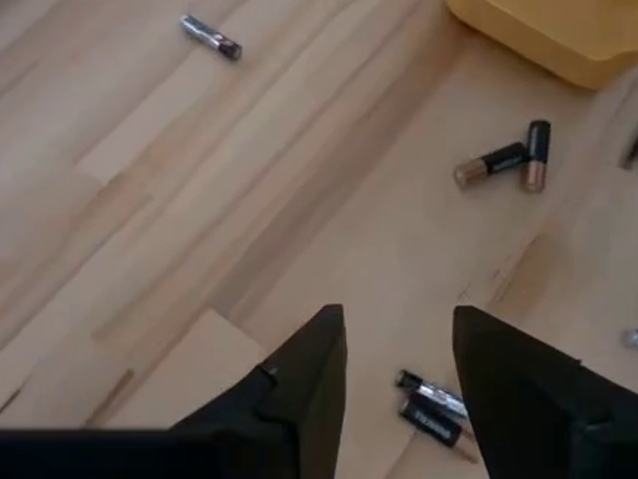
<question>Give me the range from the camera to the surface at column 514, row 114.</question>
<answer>In camera coordinates, the surface at column 514, row 114 has a depth of 32.0 cm.</answer>
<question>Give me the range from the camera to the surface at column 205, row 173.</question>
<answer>In camera coordinates, the surface at column 205, row 173 has a depth of 29.8 cm.</answer>
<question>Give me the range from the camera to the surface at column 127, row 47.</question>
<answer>In camera coordinates, the surface at column 127, row 47 has a depth of 32.0 cm.</answer>
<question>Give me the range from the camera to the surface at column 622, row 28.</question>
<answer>In camera coordinates, the surface at column 622, row 28 has a depth of 33.8 cm.</answer>
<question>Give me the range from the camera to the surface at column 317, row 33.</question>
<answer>In camera coordinates, the surface at column 317, row 33 has a depth of 33.1 cm.</answer>
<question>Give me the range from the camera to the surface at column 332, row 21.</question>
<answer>In camera coordinates, the surface at column 332, row 21 has a depth of 33.4 cm.</answer>
